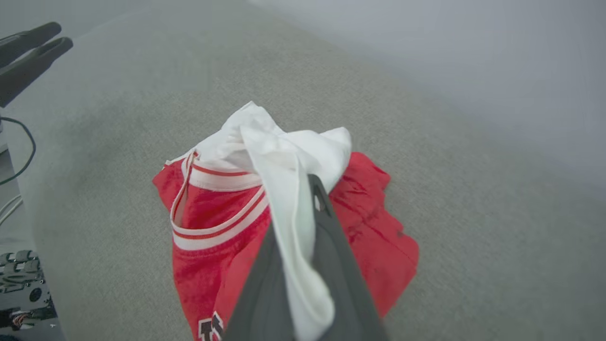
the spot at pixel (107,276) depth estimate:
223 millimeters
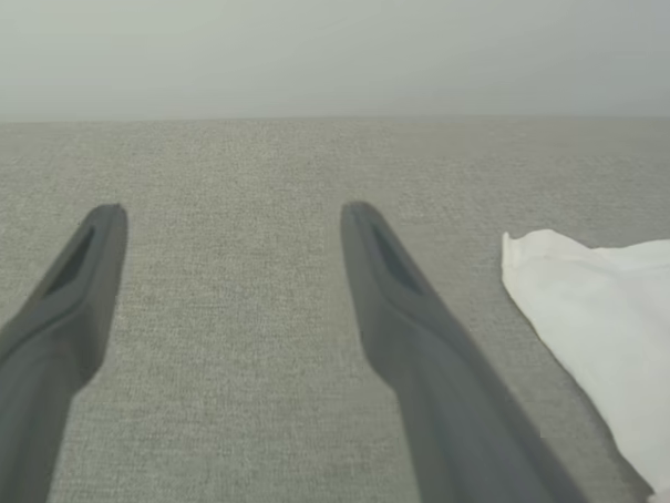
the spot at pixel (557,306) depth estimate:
249 millimeters
